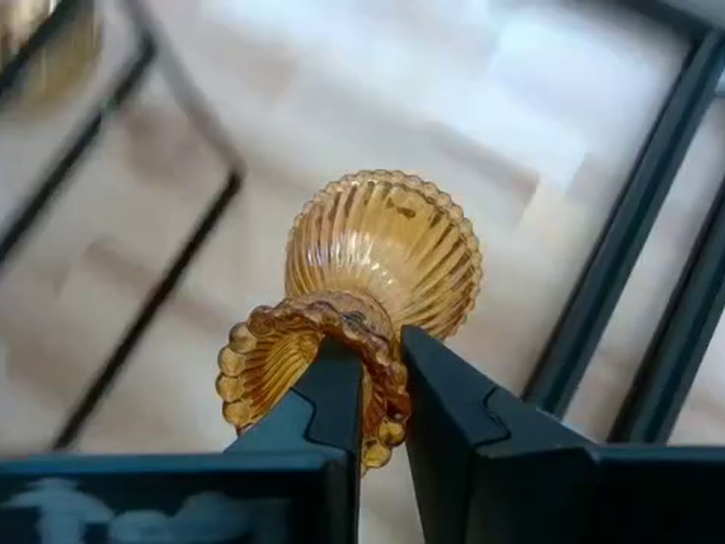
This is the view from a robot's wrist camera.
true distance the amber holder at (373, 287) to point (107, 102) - 30.3 cm
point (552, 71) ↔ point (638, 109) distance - 6.3 cm
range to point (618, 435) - 28.7 cm
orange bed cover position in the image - No orange bed cover in view
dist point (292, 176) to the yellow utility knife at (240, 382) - Not in view
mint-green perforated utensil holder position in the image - Can't see any mint-green perforated utensil holder
